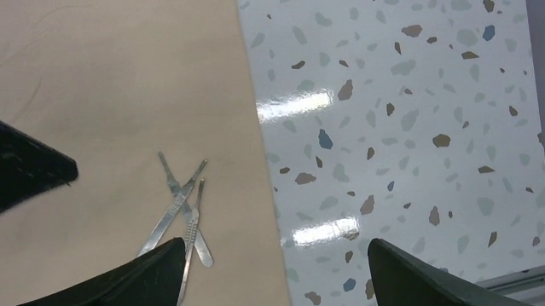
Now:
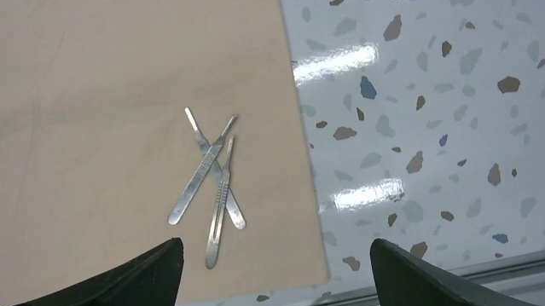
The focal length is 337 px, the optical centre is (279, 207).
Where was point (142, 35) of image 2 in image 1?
[120, 85]
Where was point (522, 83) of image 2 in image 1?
[452, 140]
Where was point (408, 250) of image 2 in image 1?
[364, 284]
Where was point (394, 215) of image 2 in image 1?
[350, 252]
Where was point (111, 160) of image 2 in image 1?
[80, 200]
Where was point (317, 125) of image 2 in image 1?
[281, 171]
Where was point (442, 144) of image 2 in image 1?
[389, 189]
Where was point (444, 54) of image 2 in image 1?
[389, 114]
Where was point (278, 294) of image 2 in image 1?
out of view
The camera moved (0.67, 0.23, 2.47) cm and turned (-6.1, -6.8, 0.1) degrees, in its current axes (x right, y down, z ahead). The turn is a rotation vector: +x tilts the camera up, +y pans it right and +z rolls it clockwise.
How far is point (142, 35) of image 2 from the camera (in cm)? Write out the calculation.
In image 1: (120, 85)
Lens distortion: small
Corrected for the turn = (120, 85) rotated by (6.1, 6.8, -0.1) degrees = (160, 50)
Shift in x = 160 - 142 = 18 px
Pixels from centre = 160 - 279 = -119 px
Depth = (focal length * move right - pixels from centre * move ahead) / shift = (337 * 0.67 - (-119) * 2.47) / 18 = (225.79 - (-293.93)) / 18 = 519.72 / 18 = 28.9 cm
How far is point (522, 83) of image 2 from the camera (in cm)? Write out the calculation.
In image 1: (452, 140)
Lens distortion: small
Corrected for the turn = (452, 140) rotated by (6.1, 6.8, -0.1) degrees = (512, 95)
Shift in y = 95 - 83 = 12 px
Pixels from centre = 95 - 207 = -112 px
Depth = (focal length * move down - pixels from centre * move ahead) / shift = (337 * 0.23 - (-112) * 2.47) / 12 = (77.51 - (-276.64)) / 12 = 354.15 / 12 = 29.5 cm
